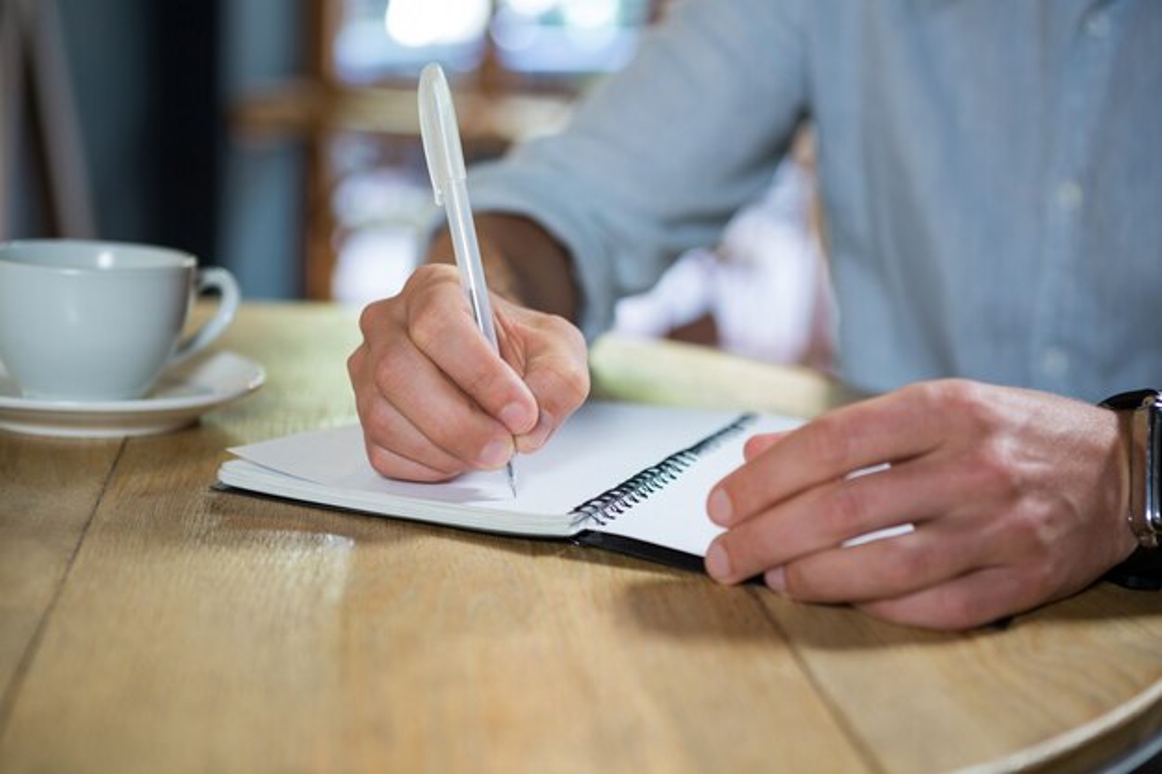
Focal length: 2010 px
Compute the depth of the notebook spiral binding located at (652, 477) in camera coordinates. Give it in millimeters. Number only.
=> 668
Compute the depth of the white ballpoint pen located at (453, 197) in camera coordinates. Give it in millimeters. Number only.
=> 659
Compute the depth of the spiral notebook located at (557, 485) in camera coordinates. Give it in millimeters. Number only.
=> 654
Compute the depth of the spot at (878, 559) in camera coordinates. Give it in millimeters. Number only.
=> 570
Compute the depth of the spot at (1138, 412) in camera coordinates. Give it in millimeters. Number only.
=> 628
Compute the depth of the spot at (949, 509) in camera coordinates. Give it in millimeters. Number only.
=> 576
